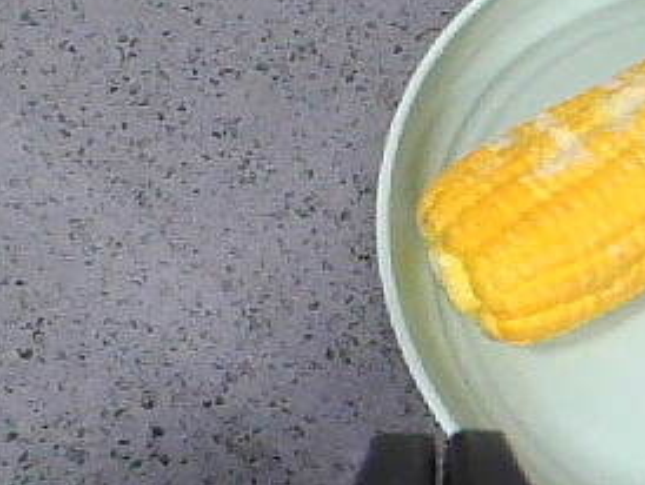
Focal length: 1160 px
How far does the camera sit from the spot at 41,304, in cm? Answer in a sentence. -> The distance between the lens and the spot at 41,304 is 30.3 cm.
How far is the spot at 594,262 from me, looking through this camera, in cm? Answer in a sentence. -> The spot at 594,262 appears at a camera distance of 25.8 cm.
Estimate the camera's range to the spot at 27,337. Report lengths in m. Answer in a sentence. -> The camera is separated from the spot at 27,337 by 0.299 m.
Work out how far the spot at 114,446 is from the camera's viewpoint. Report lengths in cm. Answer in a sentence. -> From the lens, the spot at 114,446 is about 28.6 cm away.
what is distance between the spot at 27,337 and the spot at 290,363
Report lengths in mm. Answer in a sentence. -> The direct distance between the spot at 27,337 and the spot at 290,363 works out to 66 mm.
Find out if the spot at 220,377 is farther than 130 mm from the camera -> Yes.
